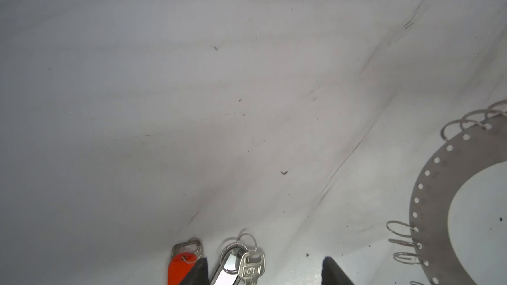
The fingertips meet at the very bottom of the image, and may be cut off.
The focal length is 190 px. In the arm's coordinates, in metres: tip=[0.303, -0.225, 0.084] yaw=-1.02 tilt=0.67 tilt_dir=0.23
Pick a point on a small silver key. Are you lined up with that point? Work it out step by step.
Small silver key: at (250, 269)
Where the gripper would land, going straight down: (242, 238)
Offset right in the image ≈ 0.007 m
Offset up in the image ≈ -0.024 m
Image right, in the arm's axes = (cos(yaw), sin(yaw)) = (cos(-1.02), sin(-1.02)) = (0.523, -0.852)
Image up, in the arm's axes = (-sin(yaw), cos(yaw)) = (0.852, 0.523)
Move = offset right · image right + offset up · image up = 0.007 · (0.523, -0.852) + (-0.024) · (0.852, 0.523) = (-0.017, -0.019) m
Goal = tip + move = (0.303, -0.225) + (-0.017, -0.019) = (0.286, -0.244) m
Length of the move = √((-0.017)² + (-0.019)²) = 0.025 m
Lined up (within 0.02 m)? 0.025 ≥ 0.02, so no
